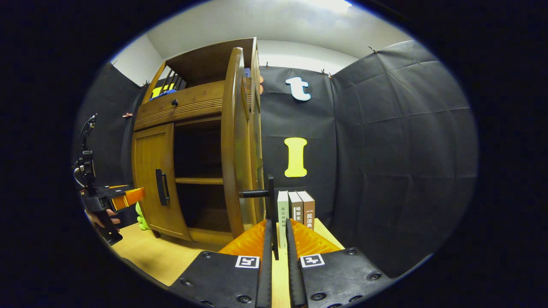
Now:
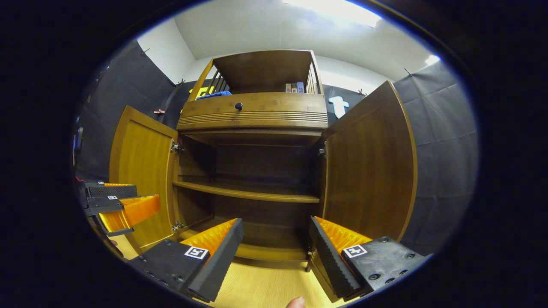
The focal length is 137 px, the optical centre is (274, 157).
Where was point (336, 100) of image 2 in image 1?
[294, 81]
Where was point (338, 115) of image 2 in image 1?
[295, 95]
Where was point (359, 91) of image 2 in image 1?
[322, 71]
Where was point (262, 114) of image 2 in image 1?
[193, 105]
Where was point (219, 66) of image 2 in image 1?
[172, 65]
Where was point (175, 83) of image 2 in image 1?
[140, 85]
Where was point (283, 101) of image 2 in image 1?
[212, 90]
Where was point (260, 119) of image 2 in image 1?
[191, 111]
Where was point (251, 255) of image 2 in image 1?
[209, 240]
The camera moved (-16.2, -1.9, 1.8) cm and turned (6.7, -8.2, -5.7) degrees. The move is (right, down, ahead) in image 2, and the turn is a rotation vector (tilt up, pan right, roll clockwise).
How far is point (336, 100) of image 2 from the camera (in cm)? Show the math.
In image 1: (294, 81)
Lens distortion: too large to triangulate
Depth by eye ~ 103.8 cm
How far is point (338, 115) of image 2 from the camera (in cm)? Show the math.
In image 1: (295, 95)
Lens distortion: too large to triangulate
Depth by eye ~ 99.9 cm
